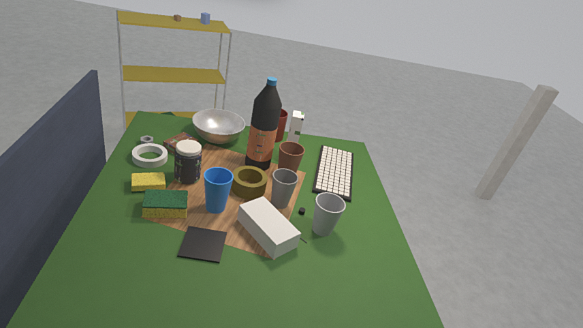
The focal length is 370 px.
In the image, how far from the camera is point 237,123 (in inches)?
54.88

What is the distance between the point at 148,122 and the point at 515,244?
7.845ft

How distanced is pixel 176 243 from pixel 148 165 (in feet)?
1.07

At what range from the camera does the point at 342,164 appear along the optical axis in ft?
4.43

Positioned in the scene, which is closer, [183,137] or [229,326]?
[229,326]

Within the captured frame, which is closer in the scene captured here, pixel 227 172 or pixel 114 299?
pixel 114 299

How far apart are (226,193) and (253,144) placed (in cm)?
24.2

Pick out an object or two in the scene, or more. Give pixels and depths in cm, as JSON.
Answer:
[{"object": "sponge", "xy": [147, 181], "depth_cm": 104.6}, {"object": "cup", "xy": [324, 217], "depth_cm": 99.5}, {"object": "keyboard", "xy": [334, 172], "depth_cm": 129.8}, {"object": "box", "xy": [268, 227], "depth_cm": 95.4}]

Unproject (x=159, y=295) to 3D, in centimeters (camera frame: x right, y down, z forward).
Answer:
(-28.3, 28.2, 79.7)

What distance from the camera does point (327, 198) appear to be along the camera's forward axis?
3.453ft

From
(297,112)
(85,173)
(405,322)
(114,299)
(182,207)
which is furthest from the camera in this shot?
(85,173)

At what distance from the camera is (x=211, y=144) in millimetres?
1316

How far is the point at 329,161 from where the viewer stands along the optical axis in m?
1.34

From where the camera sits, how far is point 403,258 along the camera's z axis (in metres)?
1.04

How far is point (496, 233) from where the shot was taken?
2.51 meters

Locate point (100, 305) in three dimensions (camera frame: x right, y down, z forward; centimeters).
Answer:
(-38.8, 28.6, 75.4)

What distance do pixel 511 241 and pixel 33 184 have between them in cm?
266.2

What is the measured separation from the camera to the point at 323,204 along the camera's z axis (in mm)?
1061
